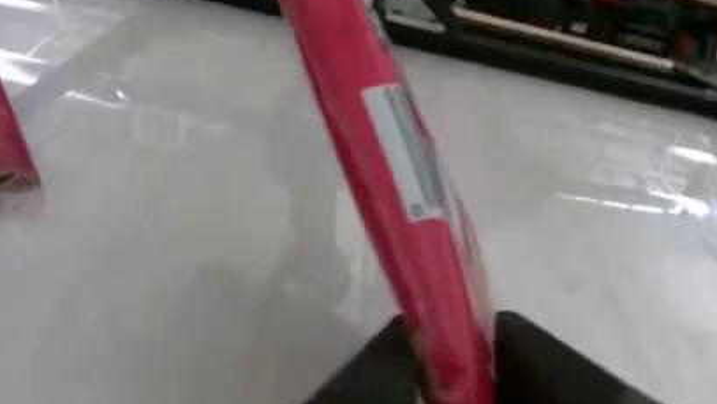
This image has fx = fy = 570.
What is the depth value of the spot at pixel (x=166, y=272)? The camera is 7.7 inches from the spot at pixel (x=166, y=272).
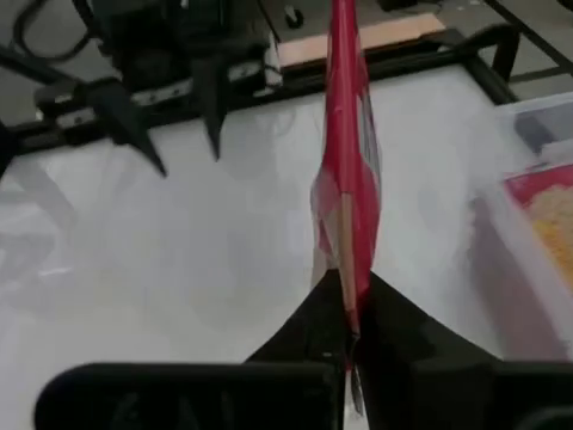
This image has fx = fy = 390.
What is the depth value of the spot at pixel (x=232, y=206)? The camera is 18.0 inches from the spot at pixel (x=232, y=206).
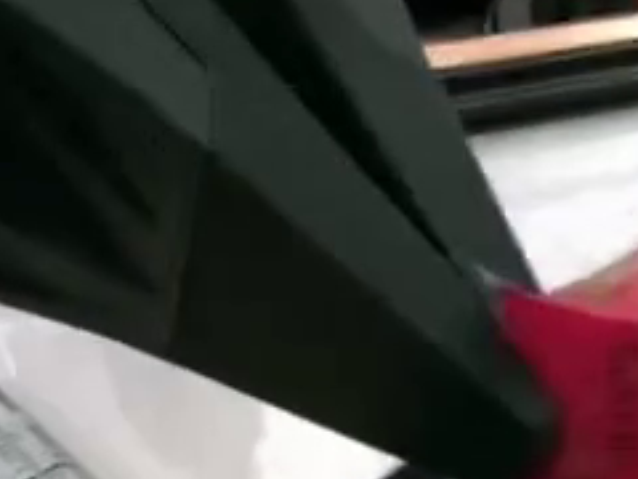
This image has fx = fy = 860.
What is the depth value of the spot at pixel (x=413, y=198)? The camera is 2.7 inches from the spot at pixel (x=413, y=198).
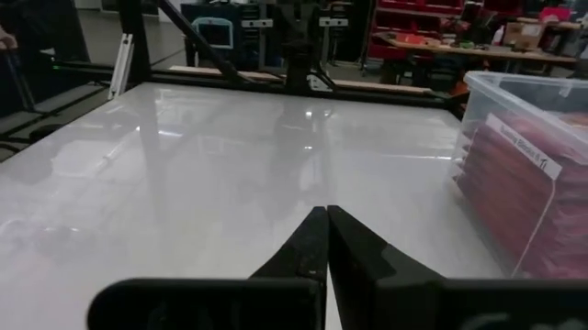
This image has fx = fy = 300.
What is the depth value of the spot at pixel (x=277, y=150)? The camera is 17.5 inches from the spot at pixel (x=277, y=150).
